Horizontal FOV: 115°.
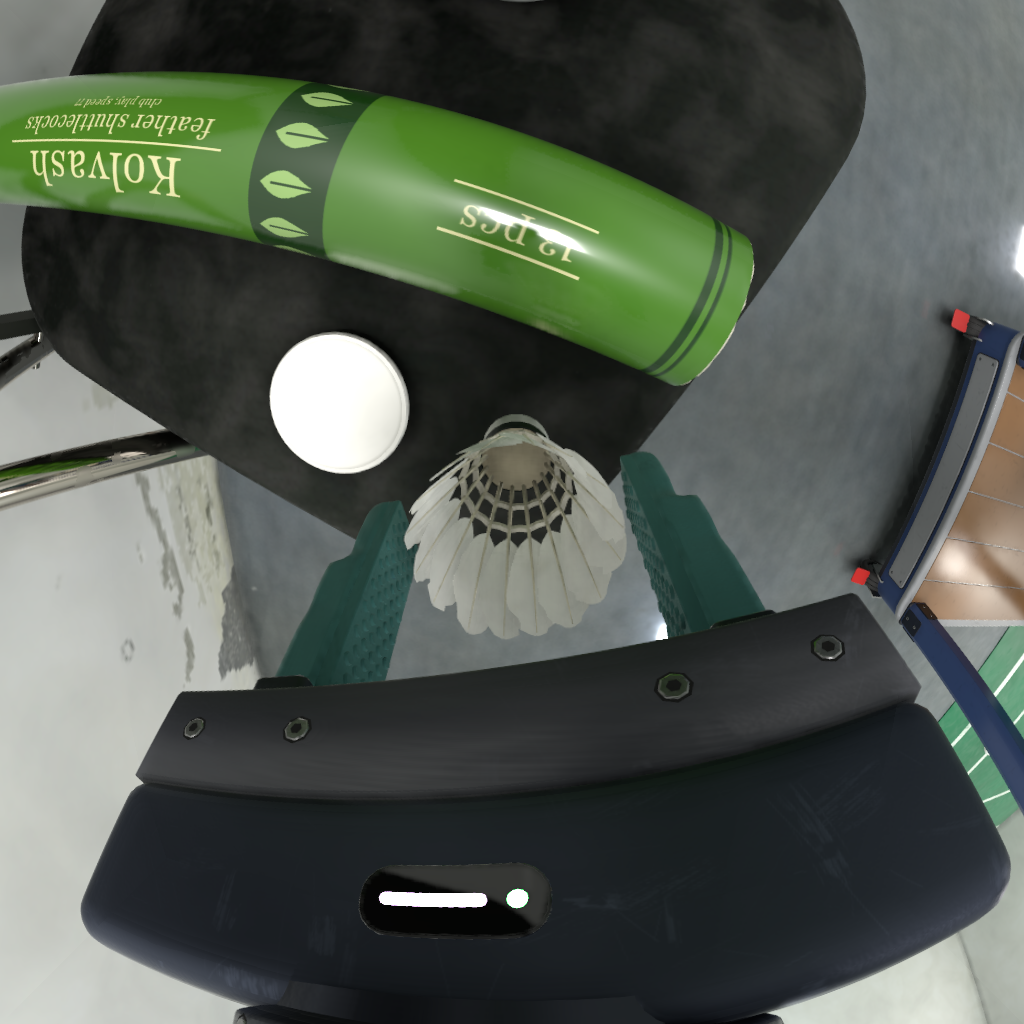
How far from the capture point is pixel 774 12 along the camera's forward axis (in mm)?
135

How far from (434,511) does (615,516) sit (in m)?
0.05

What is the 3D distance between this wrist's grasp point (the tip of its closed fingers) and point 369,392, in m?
0.11

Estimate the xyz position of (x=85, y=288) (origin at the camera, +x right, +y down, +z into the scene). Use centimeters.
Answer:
(-24.6, -12.9, 20.2)

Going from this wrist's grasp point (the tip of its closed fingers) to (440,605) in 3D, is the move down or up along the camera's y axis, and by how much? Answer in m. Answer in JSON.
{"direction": "down", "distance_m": 0.029}

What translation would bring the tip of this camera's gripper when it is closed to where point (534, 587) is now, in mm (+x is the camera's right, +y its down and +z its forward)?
(6, 26, 7)

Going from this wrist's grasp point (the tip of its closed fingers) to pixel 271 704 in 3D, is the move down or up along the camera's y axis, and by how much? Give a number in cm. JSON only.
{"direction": "down", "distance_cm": 3.1}

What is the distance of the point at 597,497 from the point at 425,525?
49 mm

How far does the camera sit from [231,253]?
20.2 cm

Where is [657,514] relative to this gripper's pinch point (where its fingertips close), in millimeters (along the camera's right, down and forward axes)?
(32, 2, -39)

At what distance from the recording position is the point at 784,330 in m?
0.64

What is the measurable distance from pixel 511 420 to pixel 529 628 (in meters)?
0.08

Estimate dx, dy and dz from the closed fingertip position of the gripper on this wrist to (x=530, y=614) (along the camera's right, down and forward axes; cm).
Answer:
(0.5, 3.3, 0.1)

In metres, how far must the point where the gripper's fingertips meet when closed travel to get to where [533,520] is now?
0.12

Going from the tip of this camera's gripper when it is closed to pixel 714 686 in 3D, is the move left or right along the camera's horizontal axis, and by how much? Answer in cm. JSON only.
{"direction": "right", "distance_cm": 2.3}

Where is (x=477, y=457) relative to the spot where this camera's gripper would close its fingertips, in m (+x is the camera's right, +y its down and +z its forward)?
(-0.013, -0.017, 0.022)

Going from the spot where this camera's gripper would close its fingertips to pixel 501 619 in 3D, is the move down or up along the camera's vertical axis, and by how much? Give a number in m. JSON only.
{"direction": "down", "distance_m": 0.034}

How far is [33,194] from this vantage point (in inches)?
4.97

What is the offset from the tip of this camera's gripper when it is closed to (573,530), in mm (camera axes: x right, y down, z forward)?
(19, 8, 10)

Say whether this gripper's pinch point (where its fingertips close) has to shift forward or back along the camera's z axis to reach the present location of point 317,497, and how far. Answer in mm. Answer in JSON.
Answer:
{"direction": "forward", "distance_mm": 116}
